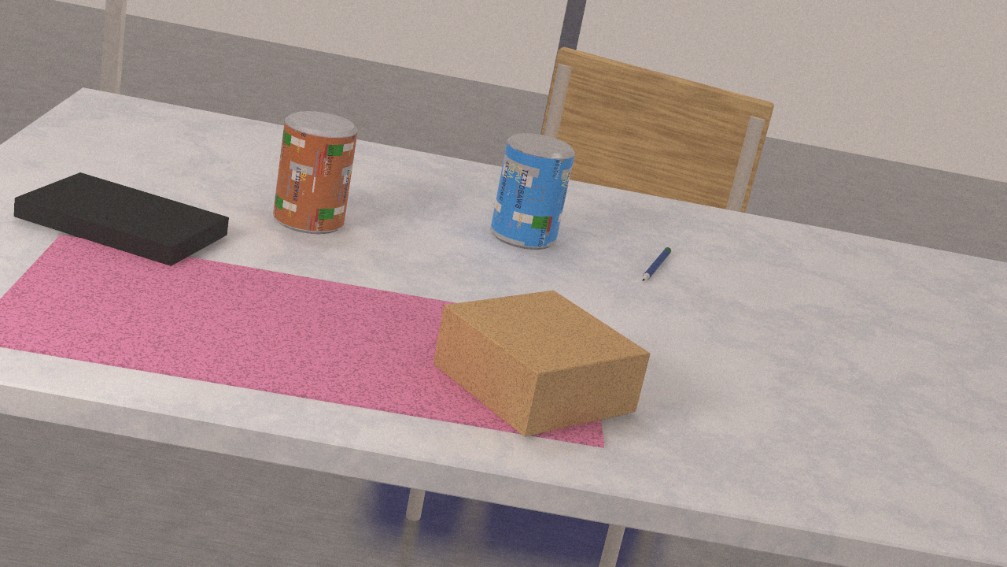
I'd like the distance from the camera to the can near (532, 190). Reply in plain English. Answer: About 1.38 m from the camera.
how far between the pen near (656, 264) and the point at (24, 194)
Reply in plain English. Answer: About 0.65 m apart.
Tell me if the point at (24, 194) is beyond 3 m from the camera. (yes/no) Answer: no
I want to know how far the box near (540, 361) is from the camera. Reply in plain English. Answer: It's 1.01 m away.
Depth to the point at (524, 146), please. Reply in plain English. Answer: I'd estimate 1.37 m.
